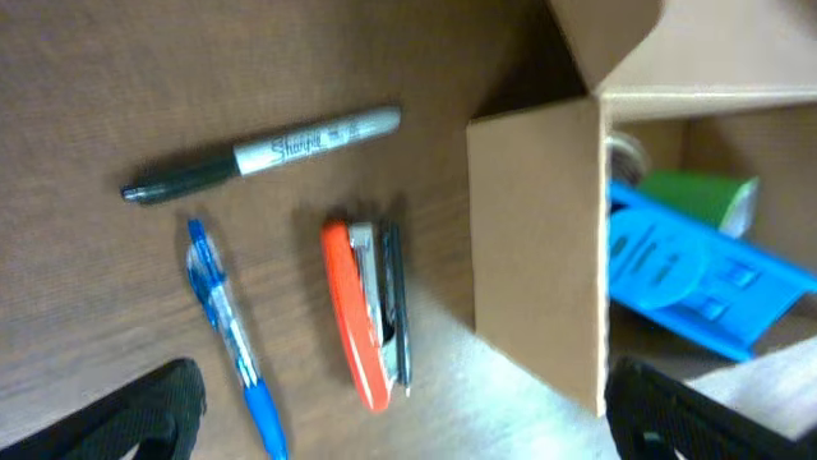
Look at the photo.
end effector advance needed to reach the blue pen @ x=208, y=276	3.9 in
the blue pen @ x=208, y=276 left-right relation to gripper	Left
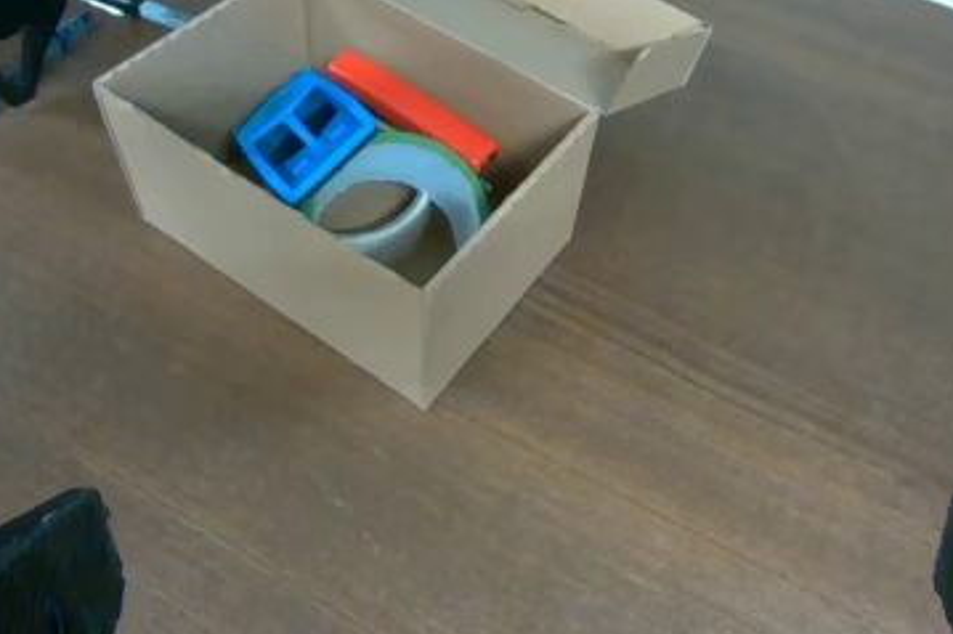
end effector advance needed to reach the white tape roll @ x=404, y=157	12.7 in
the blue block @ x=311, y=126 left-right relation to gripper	Left
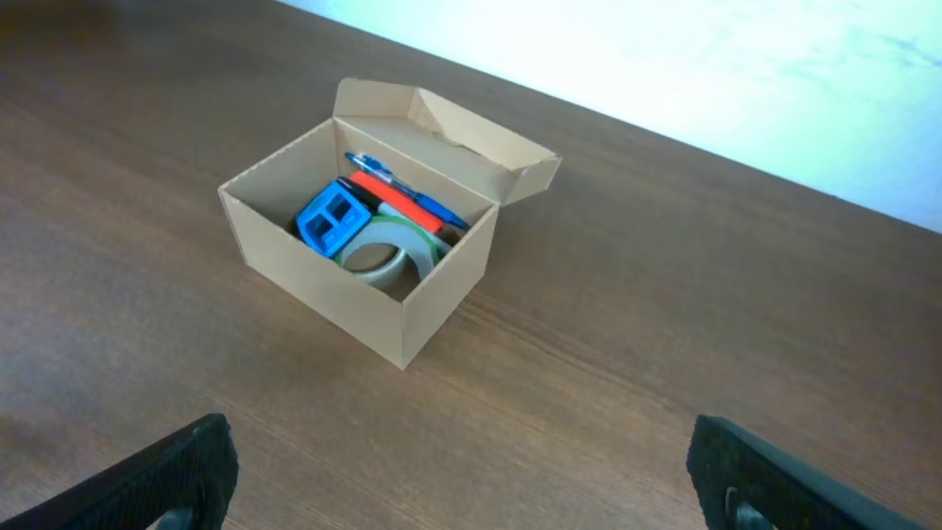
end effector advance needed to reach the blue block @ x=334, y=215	12.2 in
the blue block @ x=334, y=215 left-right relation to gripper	Left
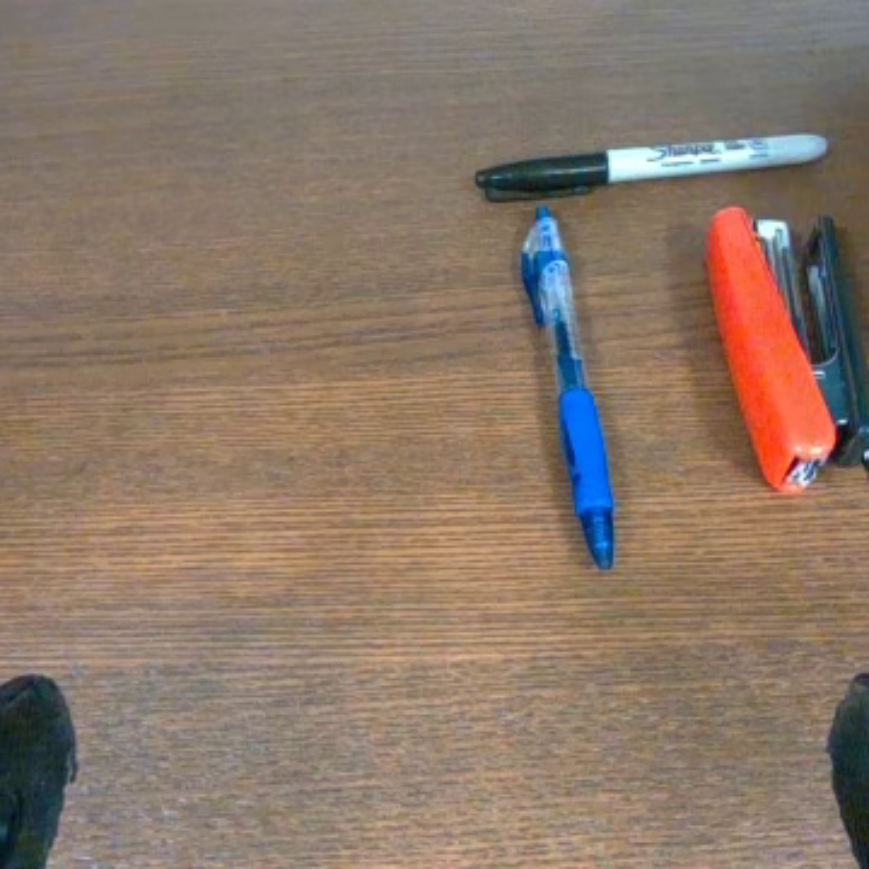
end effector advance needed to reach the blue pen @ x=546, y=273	7.8 in
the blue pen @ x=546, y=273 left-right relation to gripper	Right
